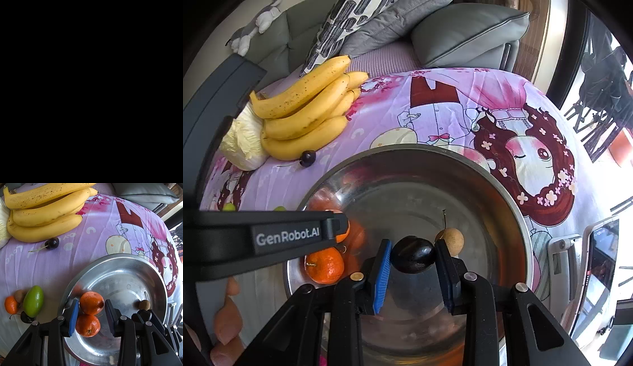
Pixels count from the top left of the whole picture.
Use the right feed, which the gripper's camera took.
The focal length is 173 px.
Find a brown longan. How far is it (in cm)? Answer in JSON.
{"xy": [450, 238], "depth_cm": 13.6}
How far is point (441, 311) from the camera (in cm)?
13.0
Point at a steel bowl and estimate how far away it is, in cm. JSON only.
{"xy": [408, 153], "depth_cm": 16.7}
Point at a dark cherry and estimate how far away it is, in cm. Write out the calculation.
Location: (413, 254)
Endpoints: (407, 274), (418, 237)
Span in the image = sqrt((418 - 407)^2 + (274 - 237)^2) = 39 px
Real span ≈ 2.5 cm
Distance from the camera = focal length * real span / span in the image = 173 * 2.5 / 39 = 11.1 cm
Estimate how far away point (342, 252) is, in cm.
16.2
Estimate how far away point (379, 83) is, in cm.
29.2
